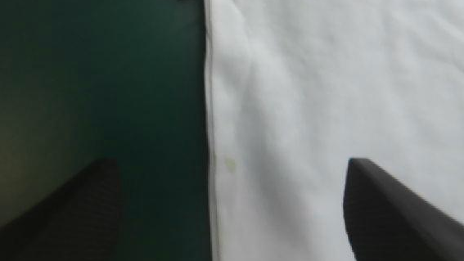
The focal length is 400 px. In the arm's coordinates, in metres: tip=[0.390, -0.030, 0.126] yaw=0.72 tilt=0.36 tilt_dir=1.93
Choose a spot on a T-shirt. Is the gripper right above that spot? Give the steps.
T-shirt: at (308, 69)
Spot straight below the gripper: (221, 155)
Error right in the picture ≈ 0.039 m
Error up in the picture ≈ 0.034 m
Picture right, in the arm's axes = (cos(yaw), sin(yaw)) = (cos(0.72), sin(0.72)) = (0.752, 0.659)
Picture up, in the arm's axes = (-sin(yaw), cos(yaw)) = (-0.659, 0.752)
Move = error right × picture right + error up × picture up = 0.039 × (0.752, 0.659) + 0.034 × (-0.659, 0.752) = (0.007, 0.051) m
New position = tip + move = (0.390, -0.030) + (0.007, 0.051) = (0.397, 0.021) m
Length of the move = √(0.007² + 0.051²) = 0.051 m
Lined up (within 0.02 m)? 0.051 ≥ 0.02, so no
